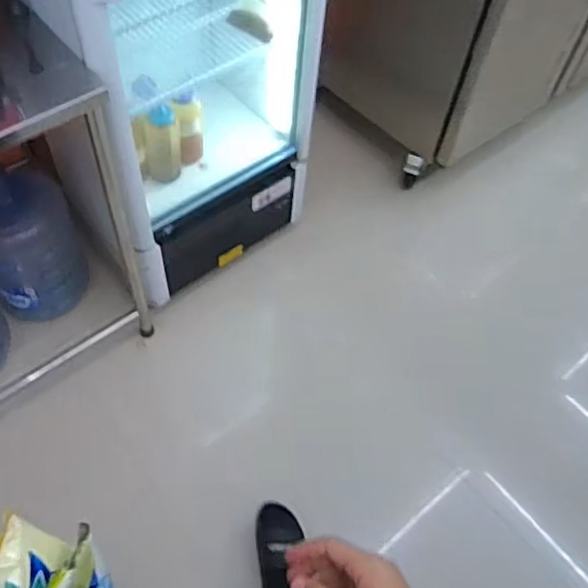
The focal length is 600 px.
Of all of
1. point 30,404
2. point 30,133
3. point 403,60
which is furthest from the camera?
point 403,60

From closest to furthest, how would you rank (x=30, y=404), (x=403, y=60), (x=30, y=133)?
(x=30, y=133)
(x=30, y=404)
(x=403, y=60)

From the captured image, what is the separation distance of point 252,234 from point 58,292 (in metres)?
0.538

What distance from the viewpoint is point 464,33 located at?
4.849 ft

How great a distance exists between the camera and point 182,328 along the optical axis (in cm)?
166.4

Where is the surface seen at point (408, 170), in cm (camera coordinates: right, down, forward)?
(33.4, -38.2, 182.5)

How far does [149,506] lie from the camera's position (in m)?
1.633

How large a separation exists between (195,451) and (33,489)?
427 millimetres

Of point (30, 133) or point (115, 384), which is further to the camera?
point (115, 384)

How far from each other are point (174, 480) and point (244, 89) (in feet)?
3.430

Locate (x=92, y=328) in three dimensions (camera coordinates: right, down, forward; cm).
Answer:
(-53.3, 8.5, 154.8)

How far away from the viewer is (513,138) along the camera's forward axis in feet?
6.914

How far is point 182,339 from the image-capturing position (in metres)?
1.677

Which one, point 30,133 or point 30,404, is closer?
point 30,133

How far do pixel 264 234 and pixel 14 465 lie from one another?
2.910 feet

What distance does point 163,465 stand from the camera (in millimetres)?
1649

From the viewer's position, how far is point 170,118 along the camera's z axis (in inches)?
51.44

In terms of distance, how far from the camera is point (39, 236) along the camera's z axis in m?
1.408

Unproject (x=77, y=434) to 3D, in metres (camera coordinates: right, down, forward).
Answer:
(-0.567, 0.355, 1.562)

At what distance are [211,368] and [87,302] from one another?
1.345 feet

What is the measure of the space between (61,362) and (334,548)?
45.74 inches

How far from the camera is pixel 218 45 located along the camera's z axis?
1301 millimetres
